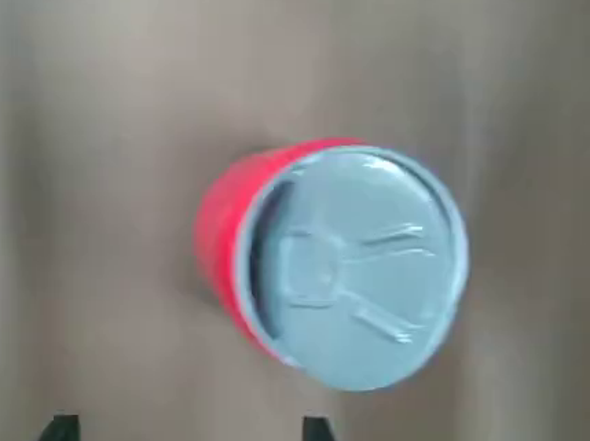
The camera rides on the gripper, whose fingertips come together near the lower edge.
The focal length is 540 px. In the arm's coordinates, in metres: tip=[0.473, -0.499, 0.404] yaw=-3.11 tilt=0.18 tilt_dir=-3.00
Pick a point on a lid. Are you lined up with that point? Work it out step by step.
Lid: at (361, 261)
Going straight down, the gripper lands at: (151, 269)
Offset right in the image ≈ 0.141 m
Offset up in the image ≈ 0.028 m
Image right, in the arm's axes = (cos(yaw), sin(yaw)) = (cos(-3.11), sin(-3.11)) = (-1.000, -0.032)
Image up, in the arm's axes = (-sin(yaw), cos(yaw)) = (0.032, -1.000)
Move = offset right * image right + offset up * image up = 0.141 * (-1.000, -0.032) + 0.028 * (0.032, -1.000) = (-0.140, -0.033) m
New position = tip + move = (0.473, -0.499) + (-0.140, -0.033) = (0.333, -0.532) m
Length of the move = sqrt((-0.140)^2 + (-0.033)^2) = 0.144 m
Lined up (within 0.02 m)? 0.144 >= 0.02, so no
